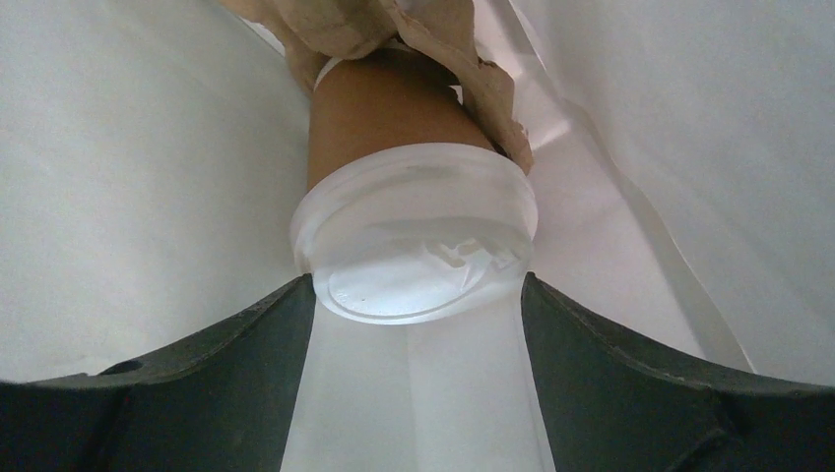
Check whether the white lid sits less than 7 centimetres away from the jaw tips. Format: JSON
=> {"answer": true}
